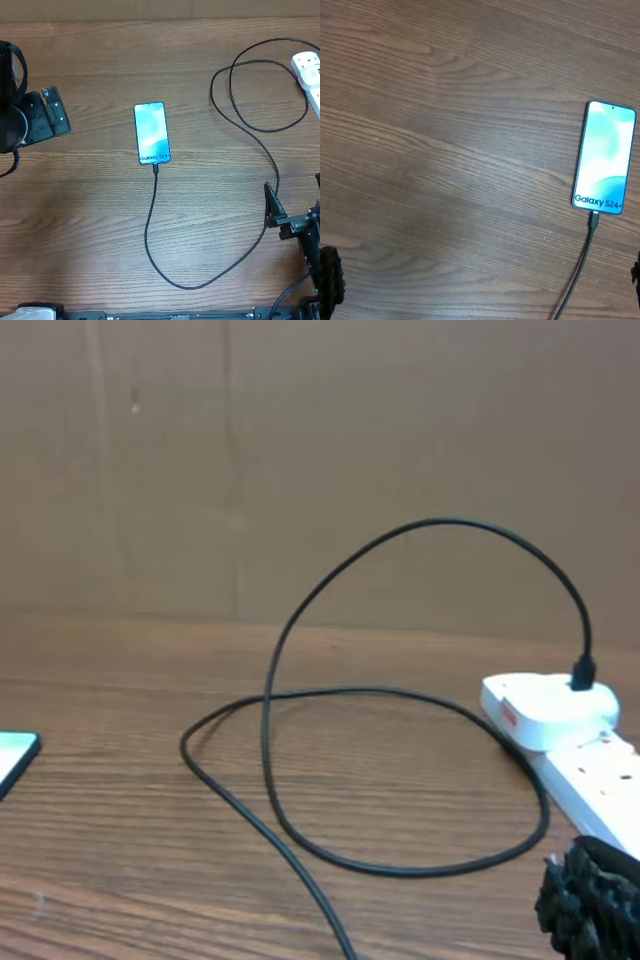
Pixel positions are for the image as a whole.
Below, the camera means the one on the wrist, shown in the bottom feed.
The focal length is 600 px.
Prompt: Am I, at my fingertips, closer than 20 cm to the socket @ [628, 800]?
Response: no

